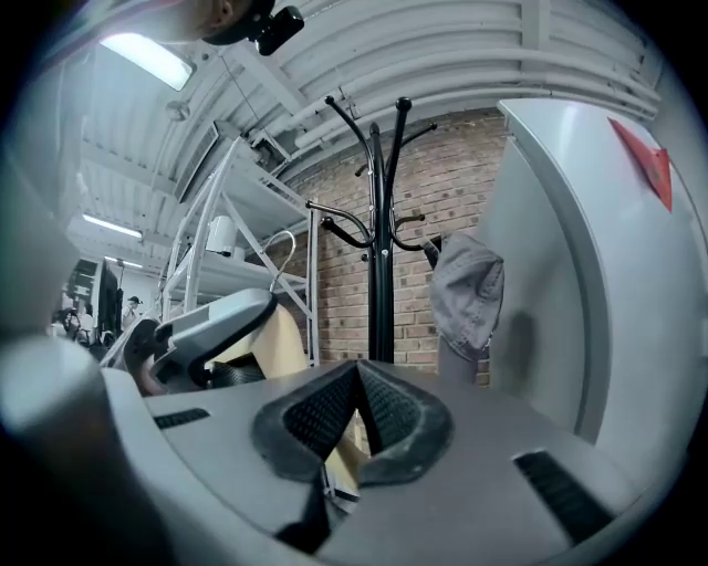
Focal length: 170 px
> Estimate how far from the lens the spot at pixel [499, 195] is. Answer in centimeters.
29.1 cm
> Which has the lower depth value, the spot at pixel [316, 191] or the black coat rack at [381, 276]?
the black coat rack at [381, 276]
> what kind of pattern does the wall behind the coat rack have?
it has a brick pattern with rows of brownish bricks and lighter mortar lines.
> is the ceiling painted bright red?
no, the ceiling is white.
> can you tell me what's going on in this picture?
it's a fisheye view from a gripper in a room with a brick wall, showing a black coat rack with a grey cap on it, white metal shelves on the left and a hanger held near the gripper.
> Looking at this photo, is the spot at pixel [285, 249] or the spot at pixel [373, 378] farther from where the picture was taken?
the spot at pixel [285, 249]
